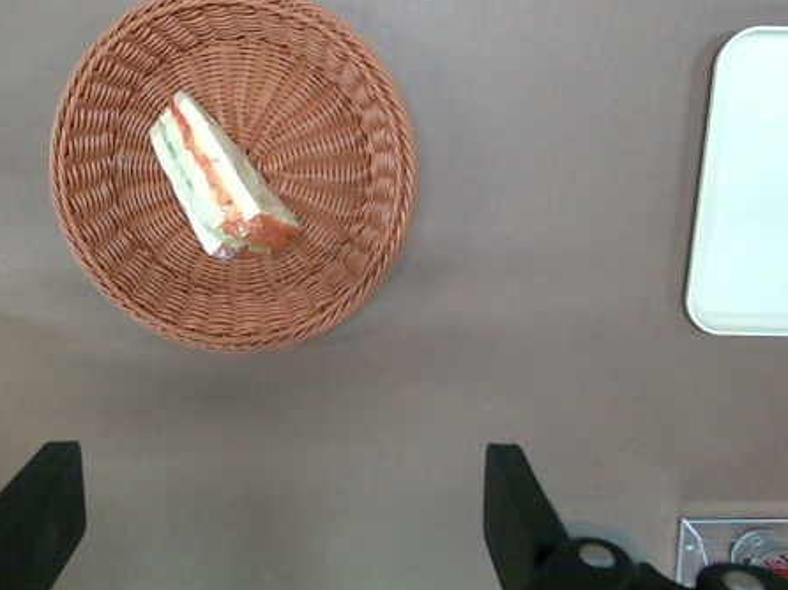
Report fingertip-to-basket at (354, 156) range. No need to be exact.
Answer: 43 cm
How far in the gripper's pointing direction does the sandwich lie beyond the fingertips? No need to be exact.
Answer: 35 cm
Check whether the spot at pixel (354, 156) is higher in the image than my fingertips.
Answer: yes
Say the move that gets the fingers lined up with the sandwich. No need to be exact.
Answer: 7 cm to the left, then 4 cm up
